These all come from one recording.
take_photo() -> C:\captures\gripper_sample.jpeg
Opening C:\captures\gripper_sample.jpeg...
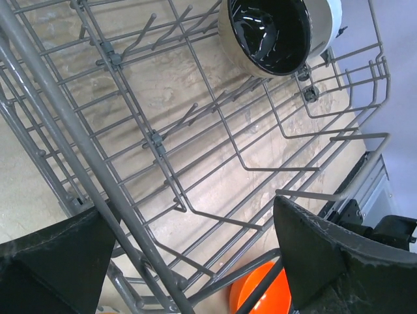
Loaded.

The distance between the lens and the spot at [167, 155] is 14 inches.
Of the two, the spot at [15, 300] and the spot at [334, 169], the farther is the spot at [334, 169].
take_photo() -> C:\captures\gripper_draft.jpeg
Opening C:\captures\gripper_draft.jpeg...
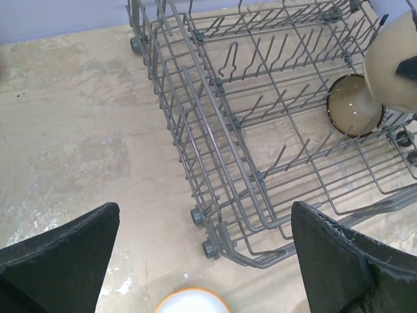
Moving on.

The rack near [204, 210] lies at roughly 18 inches from the camera.
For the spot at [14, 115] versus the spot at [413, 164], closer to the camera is the spot at [14, 115].
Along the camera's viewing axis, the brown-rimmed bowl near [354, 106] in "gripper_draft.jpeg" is 20 inches out.
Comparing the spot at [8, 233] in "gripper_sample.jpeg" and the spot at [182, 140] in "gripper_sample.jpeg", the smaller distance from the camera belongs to the spot at [8, 233] in "gripper_sample.jpeg".
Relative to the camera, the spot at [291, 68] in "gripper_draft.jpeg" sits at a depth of 23 inches.
